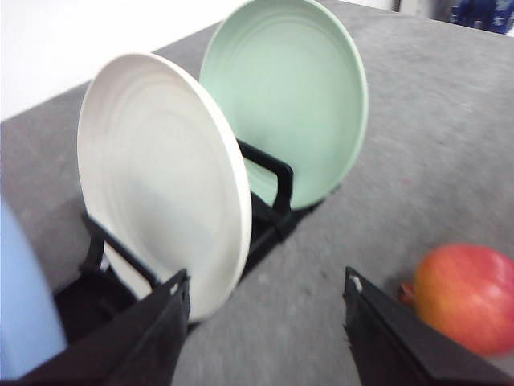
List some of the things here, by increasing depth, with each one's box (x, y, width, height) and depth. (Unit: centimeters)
red apple: [400, 244, 114, 111], 25.1 cm
white plate: [78, 54, 173, 268], 31.2 cm
green plate: [200, 0, 168, 209], 37.2 cm

